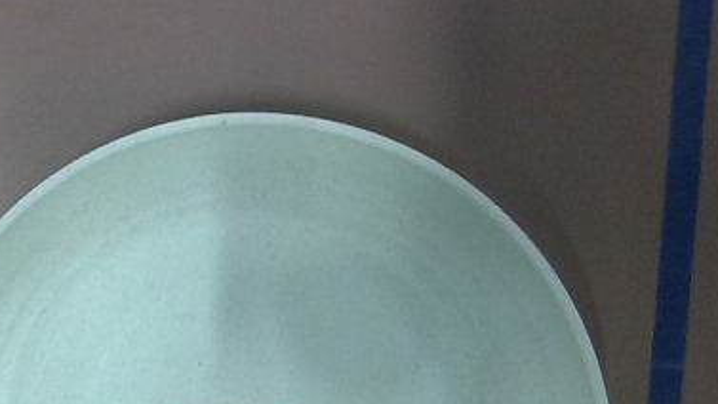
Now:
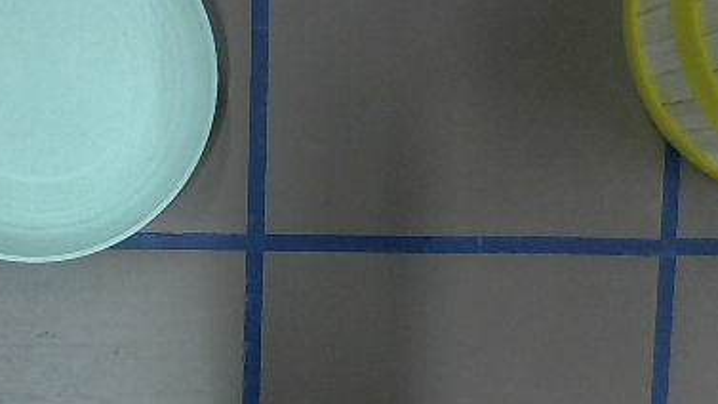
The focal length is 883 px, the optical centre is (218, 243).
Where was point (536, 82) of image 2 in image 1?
out of view
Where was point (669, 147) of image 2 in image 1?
out of view
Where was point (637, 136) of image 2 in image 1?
out of view
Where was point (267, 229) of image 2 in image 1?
out of view
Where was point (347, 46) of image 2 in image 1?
out of view
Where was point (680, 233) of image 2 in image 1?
out of view
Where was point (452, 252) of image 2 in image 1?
out of view
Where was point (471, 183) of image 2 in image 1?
out of view
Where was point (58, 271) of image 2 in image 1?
out of view
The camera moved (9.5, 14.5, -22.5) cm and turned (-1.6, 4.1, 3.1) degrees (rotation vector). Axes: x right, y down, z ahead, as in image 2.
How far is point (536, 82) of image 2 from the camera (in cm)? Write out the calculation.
In image 1: out of view, so can't triangulate
Estimated depth ≈ 50.7 cm
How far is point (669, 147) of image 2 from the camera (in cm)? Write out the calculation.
In image 1: out of view, so can't triangulate
Estimated depth ≈ 51.2 cm
